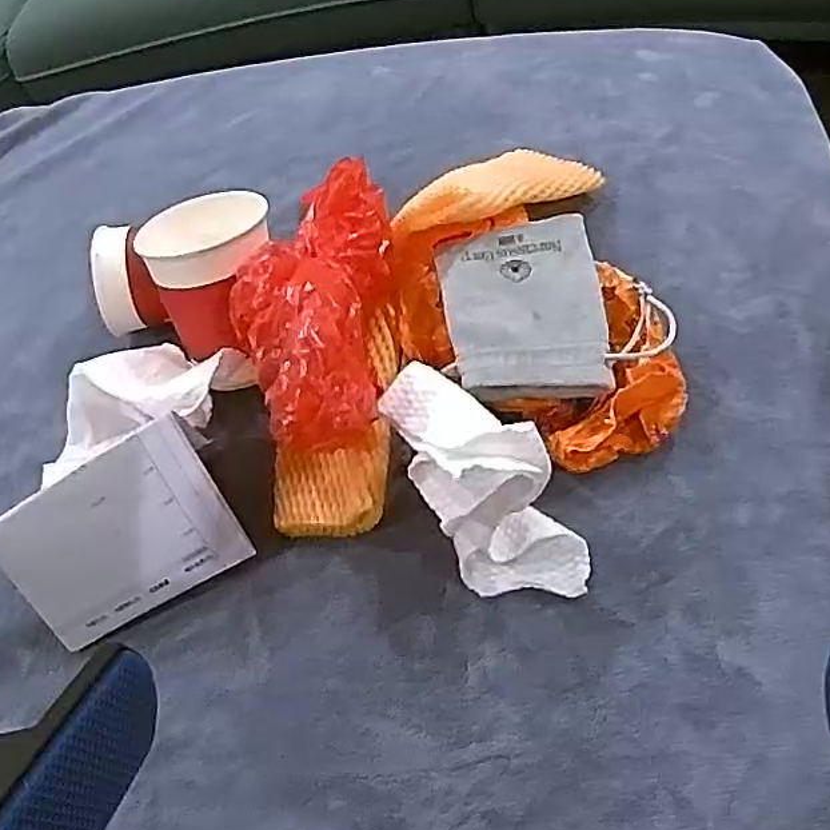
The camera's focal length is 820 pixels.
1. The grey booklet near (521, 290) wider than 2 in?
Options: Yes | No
Yes
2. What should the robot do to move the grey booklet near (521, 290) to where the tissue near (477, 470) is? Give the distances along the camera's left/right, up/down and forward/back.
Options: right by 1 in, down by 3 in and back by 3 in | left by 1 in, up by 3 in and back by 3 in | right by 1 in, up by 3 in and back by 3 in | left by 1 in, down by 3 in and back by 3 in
left by 1 in, down by 3 in and back by 3 in
